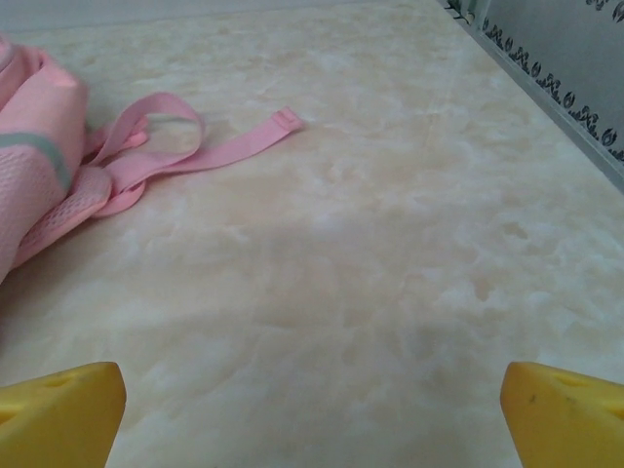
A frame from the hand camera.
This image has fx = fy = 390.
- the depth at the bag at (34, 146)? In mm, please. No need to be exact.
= 183
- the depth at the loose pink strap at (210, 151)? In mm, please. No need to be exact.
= 264
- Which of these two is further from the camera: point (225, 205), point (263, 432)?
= point (225, 205)
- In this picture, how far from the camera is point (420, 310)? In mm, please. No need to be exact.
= 188
